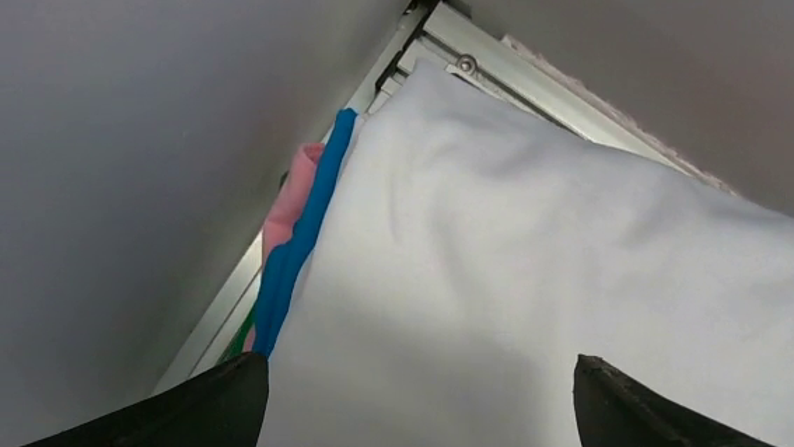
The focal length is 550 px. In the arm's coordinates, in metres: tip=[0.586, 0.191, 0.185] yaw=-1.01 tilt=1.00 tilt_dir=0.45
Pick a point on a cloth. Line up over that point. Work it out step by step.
Cloth: pixel (496, 247)
Spot straight below the gripper: (398, 365)
Offset right in the image ≈ 0.039 m
Offset up in the image ≈ 0.047 m
Image right, in the arm's axes = (cos(yaw), sin(yaw)) = (cos(-1.01), sin(-1.01)) = (0.532, -0.847)
Image up, in the arm's axes = (-sin(yaw), cos(yaw)) = (0.847, 0.532)
Move = offset right × image right + offset up × image up = 0.039 × (0.532, -0.847) + 0.047 × (0.847, 0.532) = (0.061, -0.008) m
Target = tip + move = (0.586, 0.191) + (0.061, -0.008) = (0.647, 0.183) m
Length of the move = √(0.061² + (-0.008)²) = 0.062 m
Lined up before moving (within 0.02 m)? 0.062 ≥ 0.02, so no
